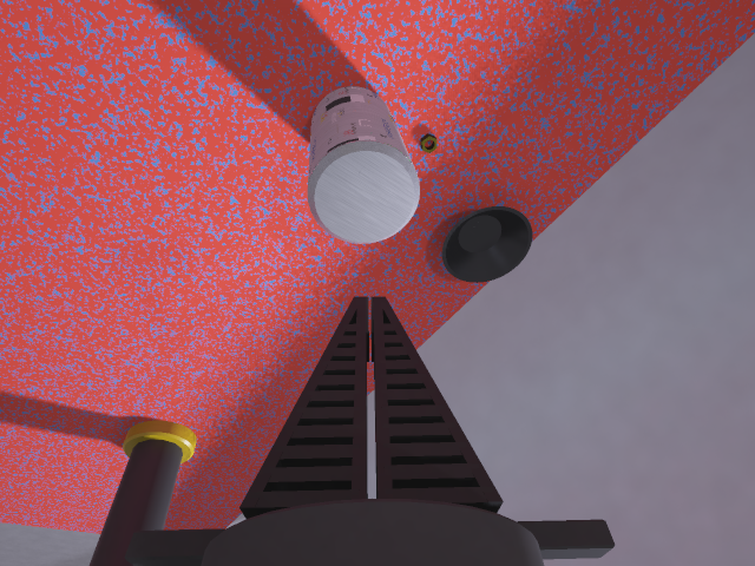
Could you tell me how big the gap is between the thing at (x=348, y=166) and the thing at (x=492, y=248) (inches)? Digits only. 3.4
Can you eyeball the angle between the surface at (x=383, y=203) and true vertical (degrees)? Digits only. 90
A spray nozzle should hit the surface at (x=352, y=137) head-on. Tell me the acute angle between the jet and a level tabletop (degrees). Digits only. 1
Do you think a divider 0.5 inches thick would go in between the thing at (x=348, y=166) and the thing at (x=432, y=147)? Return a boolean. true
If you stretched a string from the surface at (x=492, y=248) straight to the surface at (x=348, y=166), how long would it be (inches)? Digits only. 9.3
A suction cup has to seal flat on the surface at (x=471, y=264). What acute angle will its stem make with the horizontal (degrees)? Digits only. 40
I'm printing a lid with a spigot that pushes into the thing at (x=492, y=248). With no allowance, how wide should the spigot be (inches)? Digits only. 3.1
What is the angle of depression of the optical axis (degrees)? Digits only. 50
